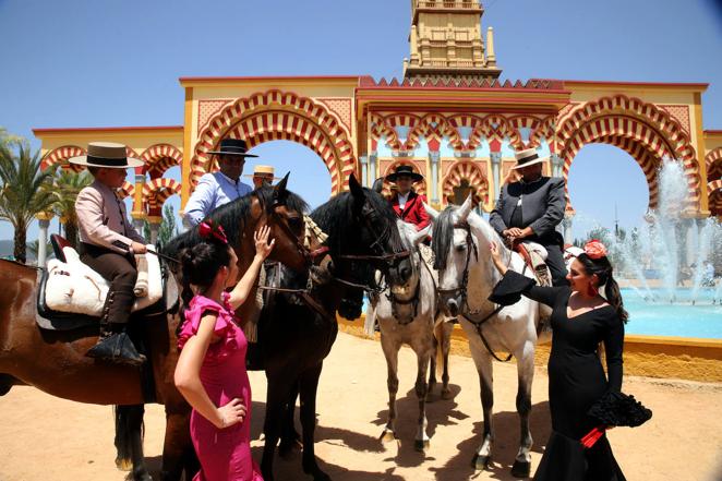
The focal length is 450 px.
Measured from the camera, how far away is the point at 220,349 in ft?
5.83

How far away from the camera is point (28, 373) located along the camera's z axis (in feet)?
8.60

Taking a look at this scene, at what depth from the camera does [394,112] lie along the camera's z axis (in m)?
15.0

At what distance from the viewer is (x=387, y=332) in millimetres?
4438

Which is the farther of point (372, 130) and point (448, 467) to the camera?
point (372, 130)

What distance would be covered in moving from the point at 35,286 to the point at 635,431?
5.29 m

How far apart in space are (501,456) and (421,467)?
2.53 ft

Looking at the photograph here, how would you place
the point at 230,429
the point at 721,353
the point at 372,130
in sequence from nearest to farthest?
1. the point at 230,429
2. the point at 721,353
3. the point at 372,130

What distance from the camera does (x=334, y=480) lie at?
356cm

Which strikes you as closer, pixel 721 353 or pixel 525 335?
pixel 525 335

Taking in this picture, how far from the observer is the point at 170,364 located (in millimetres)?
2523

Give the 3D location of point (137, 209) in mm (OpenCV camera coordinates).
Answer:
(-8277, -1133, 16594)

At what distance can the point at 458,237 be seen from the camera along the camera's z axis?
346 cm

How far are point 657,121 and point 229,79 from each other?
50.9ft

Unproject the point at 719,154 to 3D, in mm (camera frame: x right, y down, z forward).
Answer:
(15024, -3613, 18750)

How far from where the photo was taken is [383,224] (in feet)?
11.3

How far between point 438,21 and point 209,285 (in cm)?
2508

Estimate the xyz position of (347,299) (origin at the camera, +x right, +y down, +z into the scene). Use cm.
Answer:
(-11, 49, 370)

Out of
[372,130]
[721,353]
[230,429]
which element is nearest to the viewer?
[230,429]

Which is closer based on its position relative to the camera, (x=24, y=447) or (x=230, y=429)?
(x=230, y=429)

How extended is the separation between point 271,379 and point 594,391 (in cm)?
209

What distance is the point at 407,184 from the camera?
17.4 ft

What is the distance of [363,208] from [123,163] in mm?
1690
